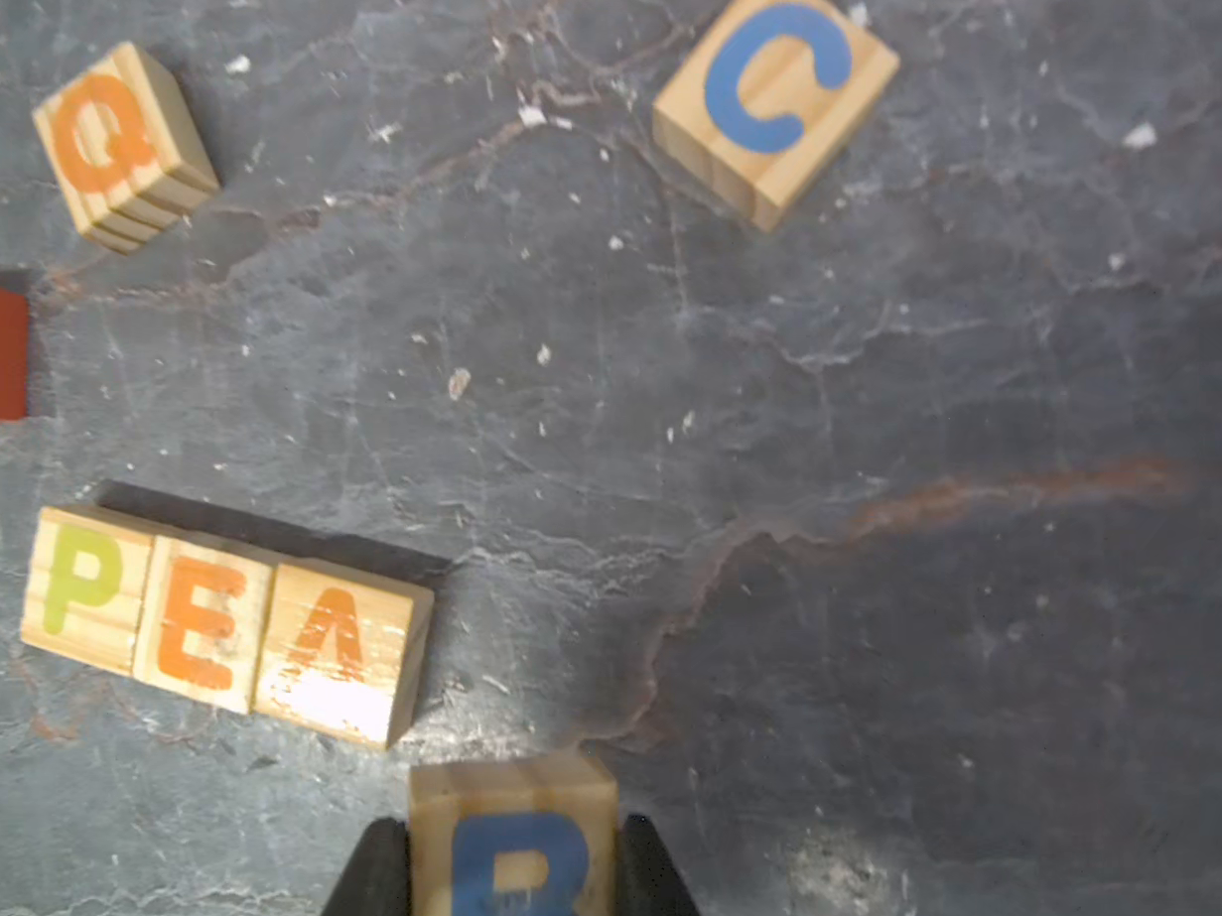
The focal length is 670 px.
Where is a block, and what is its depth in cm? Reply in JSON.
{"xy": [780, 81], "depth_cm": 11.9}
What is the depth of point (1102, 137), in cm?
12.1
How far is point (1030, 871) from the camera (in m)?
0.12
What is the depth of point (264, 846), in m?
0.15
